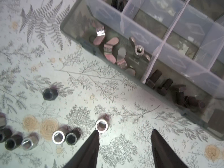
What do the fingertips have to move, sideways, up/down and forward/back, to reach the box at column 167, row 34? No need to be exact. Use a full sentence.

The hand-frame displacement from the fingertips to the box at column 167, row 34 is 0.06 meters to the right, 0.08 meters up and 0.09 meters forward.

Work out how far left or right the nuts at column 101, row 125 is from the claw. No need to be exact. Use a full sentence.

Seen from the wrist camera, the nuts at column 101, row 125 are offset from the fingertips by 0.05 meters to the left.

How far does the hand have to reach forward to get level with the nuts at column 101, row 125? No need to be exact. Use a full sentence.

The remaining forward travel before the fingers are even with the nuts at column 101, row 125 is 0.07 meters.

